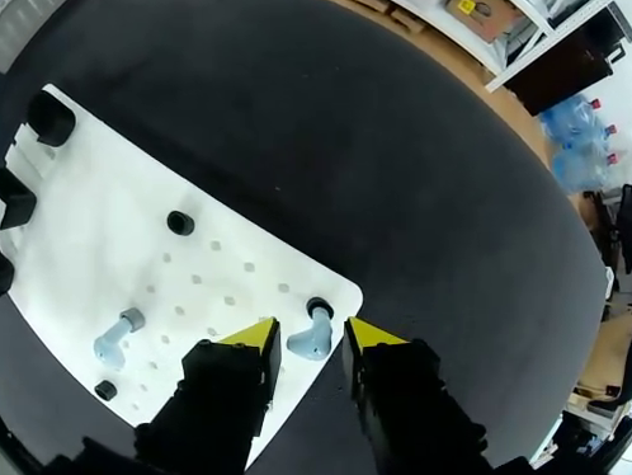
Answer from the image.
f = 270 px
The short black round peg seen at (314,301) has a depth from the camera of 125 millimetres.
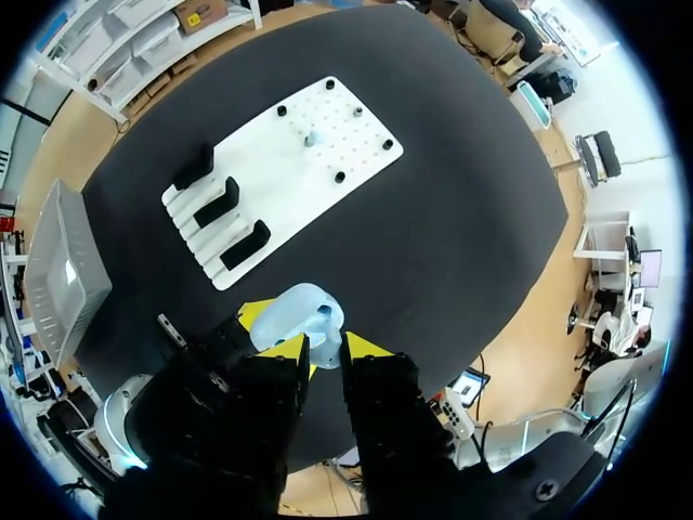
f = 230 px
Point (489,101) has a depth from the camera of 301 millimetres.
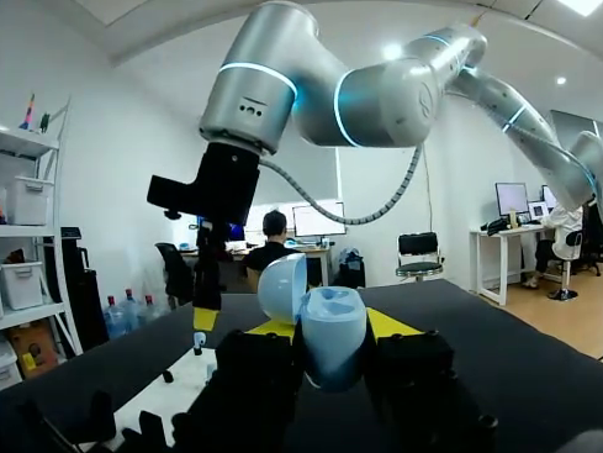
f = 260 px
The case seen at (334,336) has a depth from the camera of 86 millimetres.
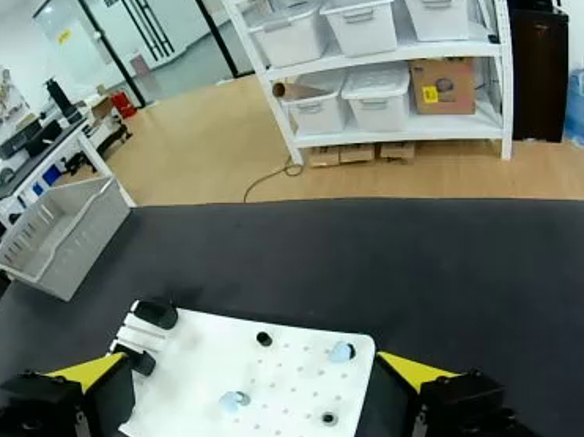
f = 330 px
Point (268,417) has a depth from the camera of 239 millimetres.
